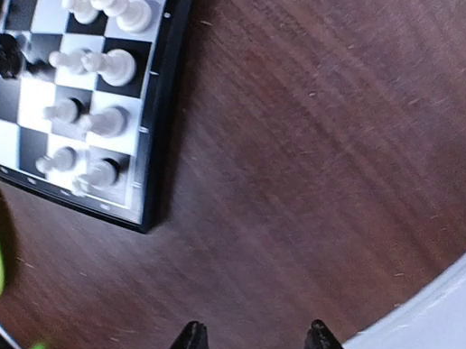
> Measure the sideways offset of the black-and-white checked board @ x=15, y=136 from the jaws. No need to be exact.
6 in left
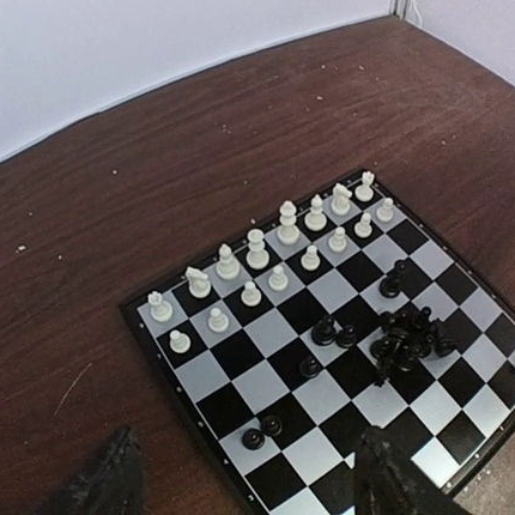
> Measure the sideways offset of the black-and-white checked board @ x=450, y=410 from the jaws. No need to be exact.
6 in right
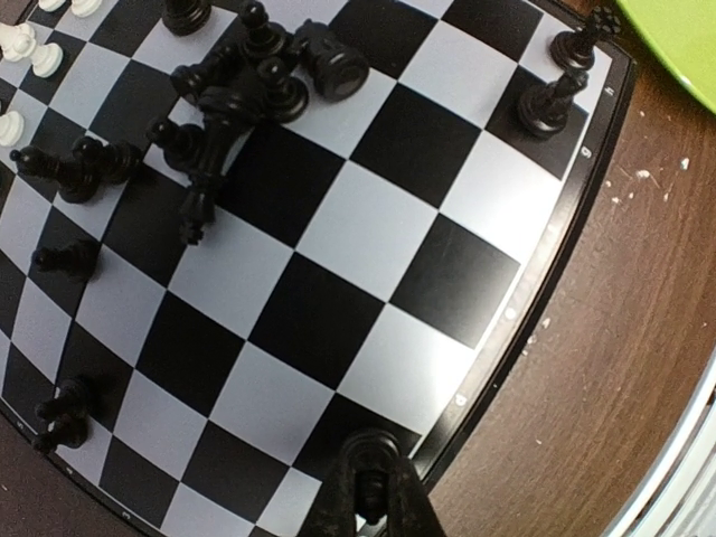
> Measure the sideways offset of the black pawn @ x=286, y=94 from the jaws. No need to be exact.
1 in left
